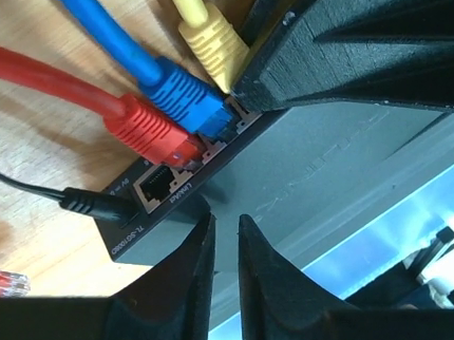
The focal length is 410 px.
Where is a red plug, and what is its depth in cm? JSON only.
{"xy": [144, 129], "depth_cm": 11.2}
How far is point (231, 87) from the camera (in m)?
0.114
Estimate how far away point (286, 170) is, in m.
0.151
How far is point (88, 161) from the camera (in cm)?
13.2
